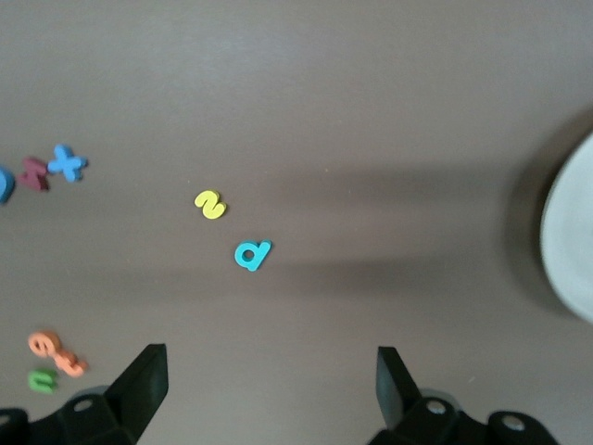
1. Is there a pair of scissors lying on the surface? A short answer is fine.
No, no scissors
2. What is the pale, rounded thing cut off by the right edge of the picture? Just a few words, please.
Looks like a white plate
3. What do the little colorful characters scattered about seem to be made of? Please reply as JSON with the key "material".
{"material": "foam or plastic"}
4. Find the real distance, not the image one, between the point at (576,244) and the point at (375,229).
16.7 cm
